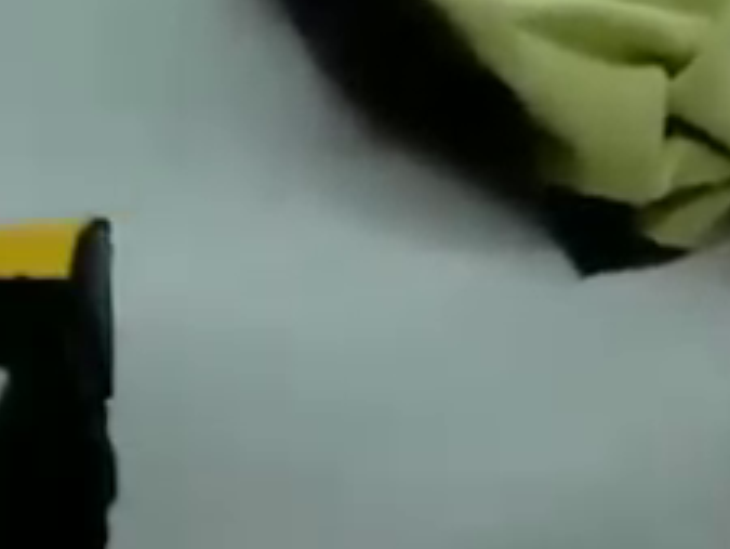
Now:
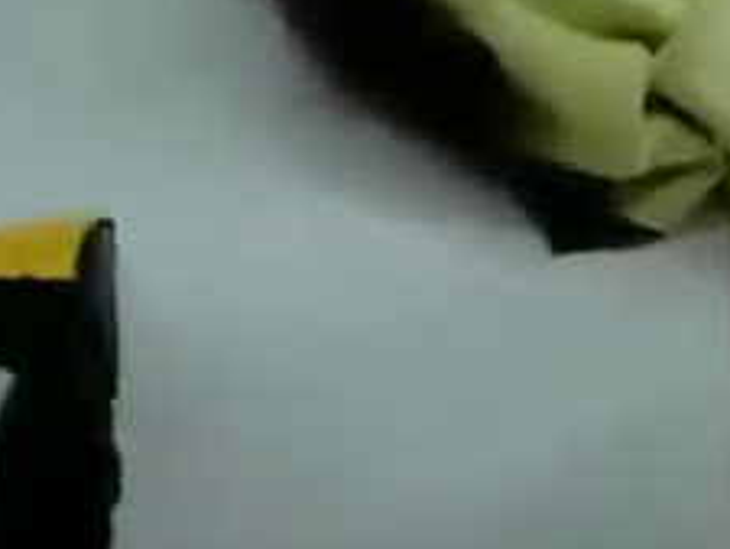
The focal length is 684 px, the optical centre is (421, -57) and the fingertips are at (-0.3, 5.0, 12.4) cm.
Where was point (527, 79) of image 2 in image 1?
[545, 108]
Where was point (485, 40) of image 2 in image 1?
[500, 69]
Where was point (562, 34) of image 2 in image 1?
[579, 60]
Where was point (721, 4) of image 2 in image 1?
out of view
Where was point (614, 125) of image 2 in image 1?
[634, 150]
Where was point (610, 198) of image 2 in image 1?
[632, 221]
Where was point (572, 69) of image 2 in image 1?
[590, 96]
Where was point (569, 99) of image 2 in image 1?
[587, 126]
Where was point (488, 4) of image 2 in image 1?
[503, 32]
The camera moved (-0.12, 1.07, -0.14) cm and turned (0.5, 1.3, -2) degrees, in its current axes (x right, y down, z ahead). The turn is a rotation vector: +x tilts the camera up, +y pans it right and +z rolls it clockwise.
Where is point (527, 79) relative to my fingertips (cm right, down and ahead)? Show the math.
Same point in image 1: (545, 108)
Lens distortion: small
Without the rotation = (545, 108) rotated by (-0.5, -1.3, 2) degrees = (523, 118)
Disparity in y = 118 − 79 = 39 px
Pixels from centre = 118 − (-57) = 175 px
Depth = (focal length × move down − pixels from centre × move ahead) / disparity = (684 × 1.07 − 175 × (-0.14)) / 39 = (731.88 − (-24.5)) / 39 = 756.38 / 39 = 19.4 cm
Right of the camera = (x − centre x) × depth / focal length = (527 − 421) × 19.4 / 684 = 3.0 cm
Down from the camera = (y − centre y) × depth / focal length = (79 − (-57)) × 19.4 / 684 = 3.9 cm
From the fingertips = (right, down, depth) − fingertips = (3.0, 3.9, 19.4) − (-0.3, 5.0, 12.4) = (3.3, -1.1, 7.0) cm
Would closing now pinch that exact spot? no
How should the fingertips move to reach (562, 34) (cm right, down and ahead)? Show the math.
Same point in image 1: (579, 60)
Lens distortion: small
Without the rotation = (579, 60) rotated by (-0.5, -1.3, 2) degrees = (559, 71)
Disparity in y = 71 − 34 = 37 px
Pixels from centre = 71 − (-57) = 128 px
Depth = (focal length × move down − pixels from centre × move ahead) / disparity = (684 × 1.07 − 128 × (-0.14)) / 37 = (731.88 − (-17.92)) / 37 = 749.8 / 37 = 20.3 cm
Right of the camera = (x − centre x) × depth / focal length = (562 − 421) × 20.3 / 684 = 4.2 cm
Down from the camera = (y − centre y) × depth / focal length = (34 − (-57)) × 20.3 / 684 = 2.7 cm
From the fingertips = (right, down, depth) − fingertips = (4.2, 2.7, 20.3) − (-0.3, 5.0, 12.4) = (4.5, -2.3, 7.9) cm
Would closing now pinch that exact spot? no
